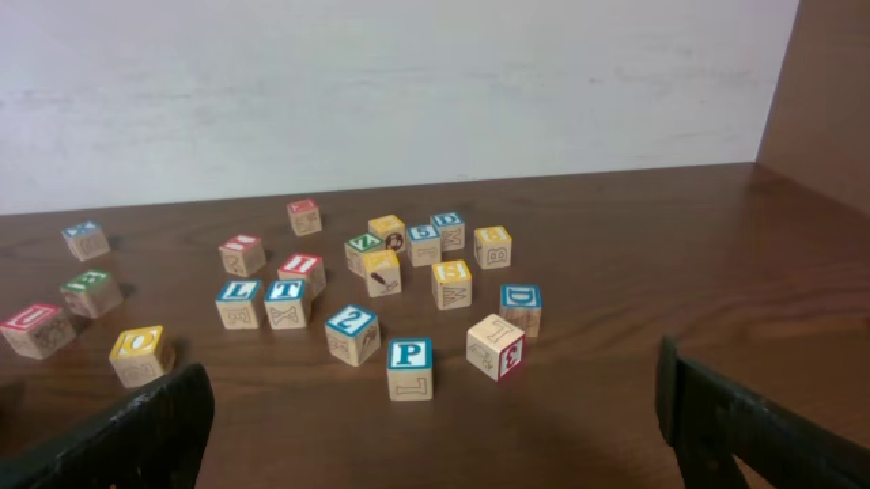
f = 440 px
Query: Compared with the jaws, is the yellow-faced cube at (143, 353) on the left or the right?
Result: left
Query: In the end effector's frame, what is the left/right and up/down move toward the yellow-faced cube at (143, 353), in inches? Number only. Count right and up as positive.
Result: (-8.1, -5.1)
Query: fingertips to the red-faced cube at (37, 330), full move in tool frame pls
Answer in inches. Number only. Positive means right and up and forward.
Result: (-12.1, -5.2, 8.1)
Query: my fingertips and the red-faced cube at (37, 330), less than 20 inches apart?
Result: Yes.
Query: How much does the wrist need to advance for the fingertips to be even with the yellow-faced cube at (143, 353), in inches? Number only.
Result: 6.9
